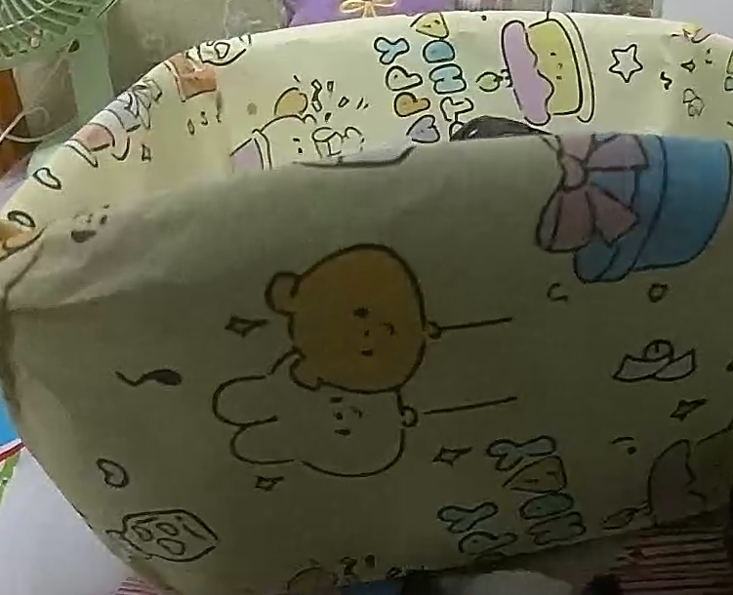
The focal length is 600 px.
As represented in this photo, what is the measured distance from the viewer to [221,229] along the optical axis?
2.78 inches

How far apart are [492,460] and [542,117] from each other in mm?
152

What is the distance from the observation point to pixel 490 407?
0.296 feet

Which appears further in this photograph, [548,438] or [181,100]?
[181,100]

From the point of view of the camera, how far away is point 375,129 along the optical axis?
0.690 ft

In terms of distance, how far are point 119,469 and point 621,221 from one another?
0.084 m

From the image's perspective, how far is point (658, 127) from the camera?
0.210 m

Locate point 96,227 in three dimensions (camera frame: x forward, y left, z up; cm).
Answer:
(7.0, 3.4, 1.0)

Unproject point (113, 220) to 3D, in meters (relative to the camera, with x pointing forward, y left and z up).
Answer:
(0.070, 0.032, 0.011)

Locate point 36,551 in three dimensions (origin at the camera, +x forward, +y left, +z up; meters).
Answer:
(0.152, 0.105, -0.068)

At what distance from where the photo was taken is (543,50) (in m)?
0.198

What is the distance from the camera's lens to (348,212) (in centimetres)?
7.1

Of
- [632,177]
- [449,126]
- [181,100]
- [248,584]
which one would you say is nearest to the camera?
[632,177]

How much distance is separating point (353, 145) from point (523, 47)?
0.069m

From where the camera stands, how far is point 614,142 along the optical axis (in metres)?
0.070

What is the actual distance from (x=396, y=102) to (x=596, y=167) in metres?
0.147

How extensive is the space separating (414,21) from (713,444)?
16.6 cm

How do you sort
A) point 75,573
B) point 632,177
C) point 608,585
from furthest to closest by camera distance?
point 75,573 > point 608,585 > point 632,177

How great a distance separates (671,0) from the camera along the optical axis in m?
0.541

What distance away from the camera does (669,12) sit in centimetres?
54.8

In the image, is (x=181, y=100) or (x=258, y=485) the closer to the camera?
(x=258, y=485)

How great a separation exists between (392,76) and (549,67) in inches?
2.19
